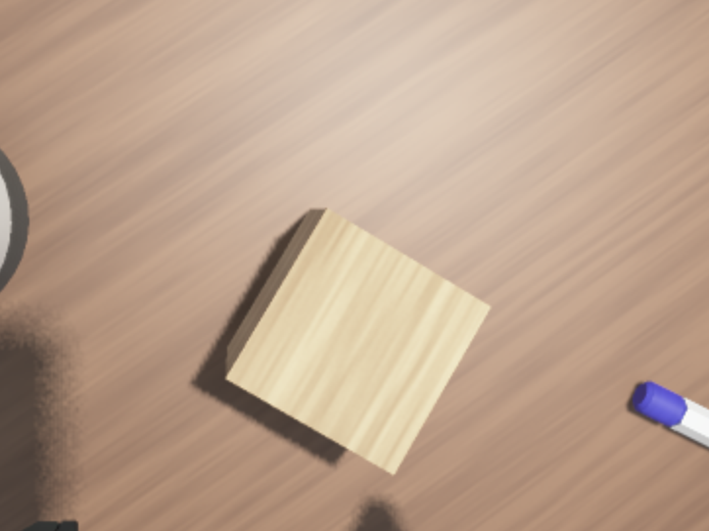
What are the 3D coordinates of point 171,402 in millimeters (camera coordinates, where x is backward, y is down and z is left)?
(-184, 29, 38)

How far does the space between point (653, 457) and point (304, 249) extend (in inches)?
3.93

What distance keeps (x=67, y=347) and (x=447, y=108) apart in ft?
0.311

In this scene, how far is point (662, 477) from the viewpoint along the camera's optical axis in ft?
0.655

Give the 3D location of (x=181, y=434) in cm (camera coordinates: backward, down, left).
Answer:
(-18.4, 3.5, 3.6)

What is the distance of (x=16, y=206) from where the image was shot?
0.167m

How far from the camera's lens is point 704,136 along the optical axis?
196mm

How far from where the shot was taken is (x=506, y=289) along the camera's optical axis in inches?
7.56

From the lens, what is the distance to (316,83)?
0.184m

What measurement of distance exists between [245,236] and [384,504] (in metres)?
0.065

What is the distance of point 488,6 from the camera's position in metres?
0.188

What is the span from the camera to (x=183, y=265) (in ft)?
0.598

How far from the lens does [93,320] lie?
0.180 m
